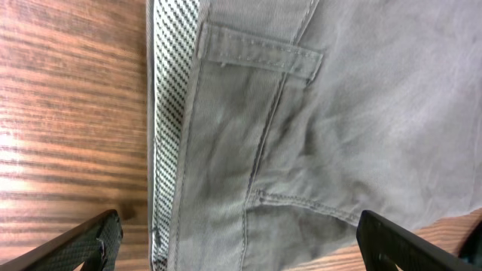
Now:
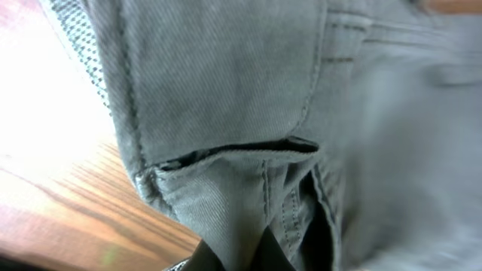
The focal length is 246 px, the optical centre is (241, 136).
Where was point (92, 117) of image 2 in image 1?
out of view
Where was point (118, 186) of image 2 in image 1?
out of view
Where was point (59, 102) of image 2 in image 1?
out of view
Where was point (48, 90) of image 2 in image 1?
out of view
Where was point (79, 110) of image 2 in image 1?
out of view
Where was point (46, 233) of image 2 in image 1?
out of view
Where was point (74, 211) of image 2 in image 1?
out of view
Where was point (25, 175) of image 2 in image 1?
out of view
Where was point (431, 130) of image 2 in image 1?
out of view
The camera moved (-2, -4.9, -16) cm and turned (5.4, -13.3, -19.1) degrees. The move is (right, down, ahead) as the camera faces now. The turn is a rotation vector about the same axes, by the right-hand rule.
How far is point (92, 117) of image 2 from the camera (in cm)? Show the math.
Same point in image 1: out of view, so can't triangulate
Depth ≈ 21.5 cm
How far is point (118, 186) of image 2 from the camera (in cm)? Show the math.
Same point in image 1: out of view, so can't triangulate
Depth ≈ 24.9 cm
